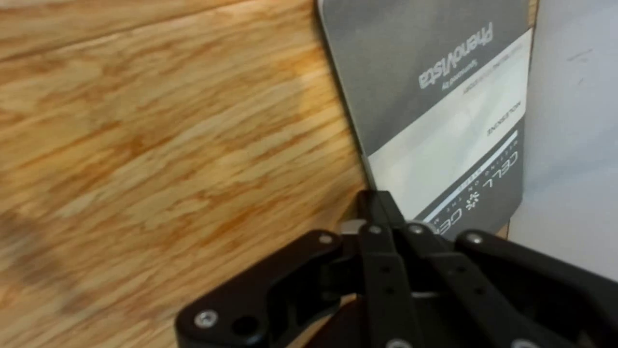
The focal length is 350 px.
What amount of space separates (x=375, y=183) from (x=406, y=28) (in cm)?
6.8

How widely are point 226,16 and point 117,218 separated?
6.7 cm

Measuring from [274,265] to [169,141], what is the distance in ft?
0.158

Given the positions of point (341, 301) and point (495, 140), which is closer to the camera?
point (341, 301)

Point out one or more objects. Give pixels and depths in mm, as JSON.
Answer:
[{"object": "book", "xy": [414, 68], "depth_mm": 159}]

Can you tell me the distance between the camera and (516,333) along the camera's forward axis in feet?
0.235

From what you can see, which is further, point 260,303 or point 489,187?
point 489,187

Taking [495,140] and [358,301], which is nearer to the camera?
[358,301]

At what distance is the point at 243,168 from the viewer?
12.3cm

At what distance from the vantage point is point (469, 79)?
7.44 inches

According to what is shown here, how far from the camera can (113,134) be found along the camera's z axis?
0.095 m

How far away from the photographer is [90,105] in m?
0.090

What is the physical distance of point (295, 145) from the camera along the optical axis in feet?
0.438

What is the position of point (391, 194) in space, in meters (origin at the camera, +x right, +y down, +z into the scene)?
(0.040, 0.009, 0.176)

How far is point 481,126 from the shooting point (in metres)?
0.212

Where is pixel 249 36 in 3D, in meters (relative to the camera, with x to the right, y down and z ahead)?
(-0.019, -0.043, 0.109)

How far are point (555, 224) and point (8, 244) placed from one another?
320 millimetres

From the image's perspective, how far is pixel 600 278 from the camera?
100mm
